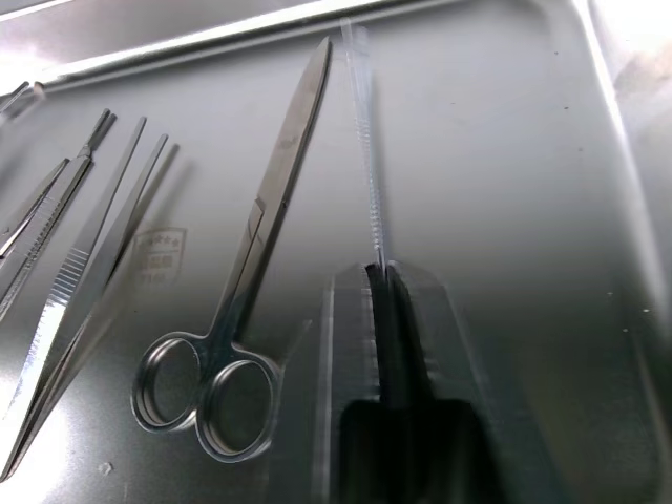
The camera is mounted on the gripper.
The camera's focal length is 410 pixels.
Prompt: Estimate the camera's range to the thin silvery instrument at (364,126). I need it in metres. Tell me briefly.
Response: Around 0.129 metres.

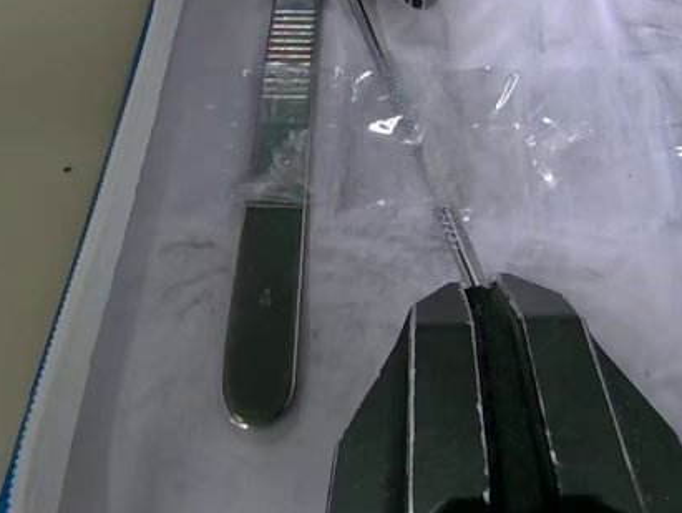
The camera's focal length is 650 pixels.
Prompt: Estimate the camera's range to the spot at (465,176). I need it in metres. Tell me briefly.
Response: Around 0.110 metres.

